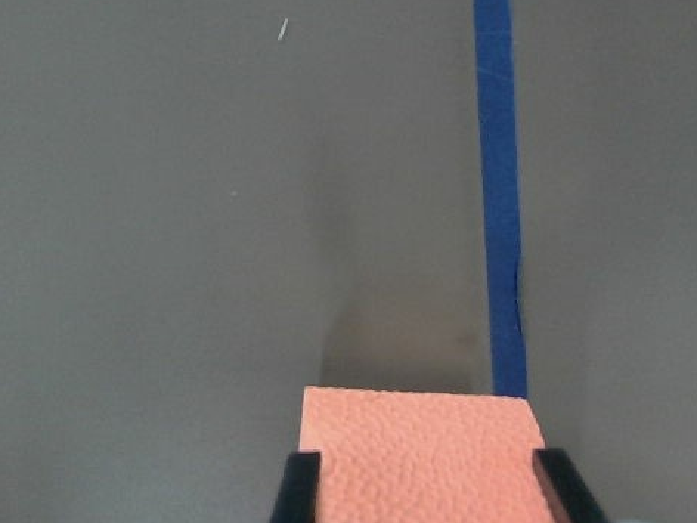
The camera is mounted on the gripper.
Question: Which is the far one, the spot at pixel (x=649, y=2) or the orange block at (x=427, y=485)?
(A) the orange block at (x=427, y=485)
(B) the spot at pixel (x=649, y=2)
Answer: (B) the spot at pixel (x=649, y=2)

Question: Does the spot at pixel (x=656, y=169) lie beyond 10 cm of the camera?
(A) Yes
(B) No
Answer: (A) Yes

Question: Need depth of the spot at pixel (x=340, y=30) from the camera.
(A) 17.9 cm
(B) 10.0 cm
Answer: (A) 17.9 cm

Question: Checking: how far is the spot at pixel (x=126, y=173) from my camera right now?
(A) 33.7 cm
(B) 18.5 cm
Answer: (B) 18.5 cm

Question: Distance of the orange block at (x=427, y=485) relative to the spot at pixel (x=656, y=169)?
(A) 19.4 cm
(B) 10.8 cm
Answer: (B) 10.8 cm

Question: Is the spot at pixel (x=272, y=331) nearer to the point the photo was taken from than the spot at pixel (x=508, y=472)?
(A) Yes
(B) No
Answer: (B) No

